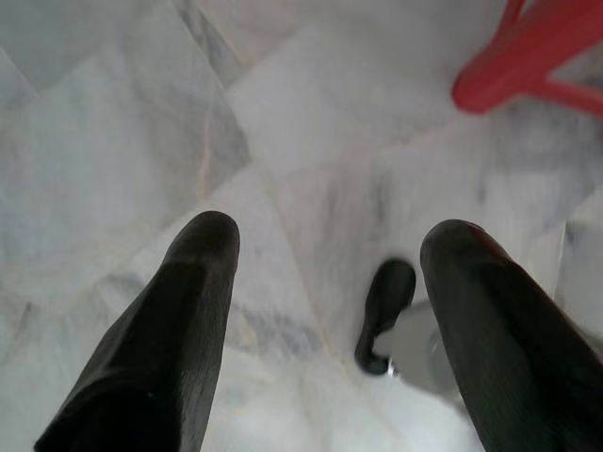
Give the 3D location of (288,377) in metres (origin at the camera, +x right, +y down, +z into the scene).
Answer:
(-0.023, 0.266, 0.654)

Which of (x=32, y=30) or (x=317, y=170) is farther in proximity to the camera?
(x=32, y=30)

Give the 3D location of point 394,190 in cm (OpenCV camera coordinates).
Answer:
(15.6, -5.4, 65.0)

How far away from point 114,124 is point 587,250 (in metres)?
0.846

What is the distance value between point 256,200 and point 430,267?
0.575 metres

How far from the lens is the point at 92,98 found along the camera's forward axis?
0.689m

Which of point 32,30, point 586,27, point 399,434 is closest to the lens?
point 586,27

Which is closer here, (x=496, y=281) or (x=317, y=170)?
(x=496, y=281)

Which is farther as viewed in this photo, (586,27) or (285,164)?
(285,164)

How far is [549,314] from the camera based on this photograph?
2.56 inches

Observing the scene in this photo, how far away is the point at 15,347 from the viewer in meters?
0.690

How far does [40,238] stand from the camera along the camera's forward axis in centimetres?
68.8

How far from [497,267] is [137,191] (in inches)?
27.13

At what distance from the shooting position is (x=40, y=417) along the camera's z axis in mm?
687

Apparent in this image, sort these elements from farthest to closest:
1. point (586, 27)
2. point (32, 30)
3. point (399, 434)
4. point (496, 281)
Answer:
point (32, 30)
point (399, 434)
point (586, 27)
point (496, 281)

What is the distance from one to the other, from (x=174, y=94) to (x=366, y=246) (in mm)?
427

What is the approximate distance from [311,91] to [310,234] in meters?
0.246

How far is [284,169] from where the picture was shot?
26.01 inches

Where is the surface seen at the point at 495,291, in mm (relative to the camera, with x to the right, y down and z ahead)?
(36, 13, 71)

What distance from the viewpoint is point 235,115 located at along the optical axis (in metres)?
0.667

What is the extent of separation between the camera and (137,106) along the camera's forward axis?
0.680 m

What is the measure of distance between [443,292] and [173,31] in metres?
0.734

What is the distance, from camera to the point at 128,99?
0.682 m
